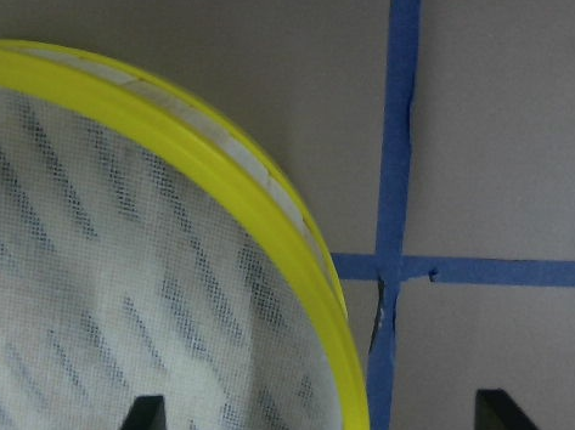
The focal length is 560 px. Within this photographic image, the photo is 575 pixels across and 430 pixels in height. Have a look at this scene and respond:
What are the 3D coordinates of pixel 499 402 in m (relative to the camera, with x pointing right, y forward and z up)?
(0.053, 0.144, -0.047)

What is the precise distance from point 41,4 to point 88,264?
3.34 inches

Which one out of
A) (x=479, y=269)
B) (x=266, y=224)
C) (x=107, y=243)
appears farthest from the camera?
(x=479, y=269)

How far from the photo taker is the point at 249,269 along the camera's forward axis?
0.579 ft

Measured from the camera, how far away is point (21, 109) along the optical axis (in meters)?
0.162

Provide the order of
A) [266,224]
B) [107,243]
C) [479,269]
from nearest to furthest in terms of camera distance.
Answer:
1. [266,224]
2. [107,243]
3. [479,269]

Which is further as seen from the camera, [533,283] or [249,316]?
[533,283]

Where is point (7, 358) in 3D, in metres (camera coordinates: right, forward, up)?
(-0.093, 0.187, -0.048)

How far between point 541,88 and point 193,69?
115 mm

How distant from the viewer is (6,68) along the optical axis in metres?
0.124

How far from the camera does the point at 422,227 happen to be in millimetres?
199

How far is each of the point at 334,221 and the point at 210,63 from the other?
6.8 cm

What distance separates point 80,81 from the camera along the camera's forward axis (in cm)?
12.5

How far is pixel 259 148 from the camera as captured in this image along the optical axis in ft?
0.599

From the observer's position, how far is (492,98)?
0.186m

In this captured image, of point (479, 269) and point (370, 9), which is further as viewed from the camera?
point (479, 269)

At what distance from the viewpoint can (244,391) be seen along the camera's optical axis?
0.625 feet

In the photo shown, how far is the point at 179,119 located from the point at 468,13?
0.105 meters

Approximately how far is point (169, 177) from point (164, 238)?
20mm

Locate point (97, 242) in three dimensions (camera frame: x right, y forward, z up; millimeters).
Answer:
(-60, 176, -9)

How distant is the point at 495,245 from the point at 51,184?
150mm

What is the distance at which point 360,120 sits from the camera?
0.616ft

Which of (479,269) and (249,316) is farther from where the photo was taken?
(479,269)
